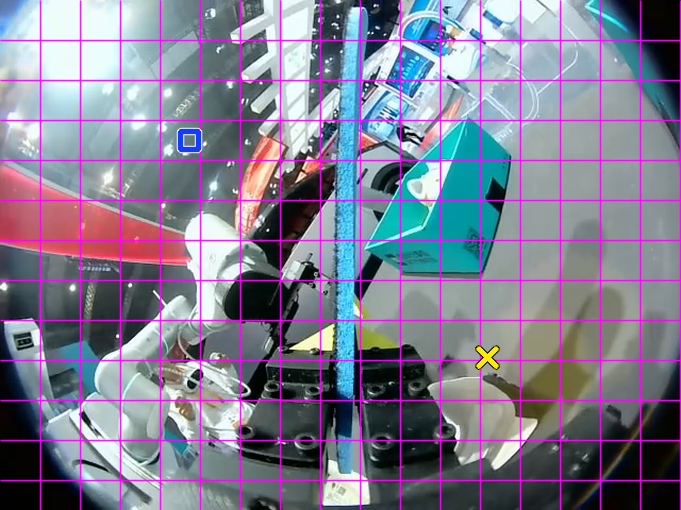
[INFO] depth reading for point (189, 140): 421.0cm.
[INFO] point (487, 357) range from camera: 22.4cm.
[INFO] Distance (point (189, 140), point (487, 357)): 632.5cm.
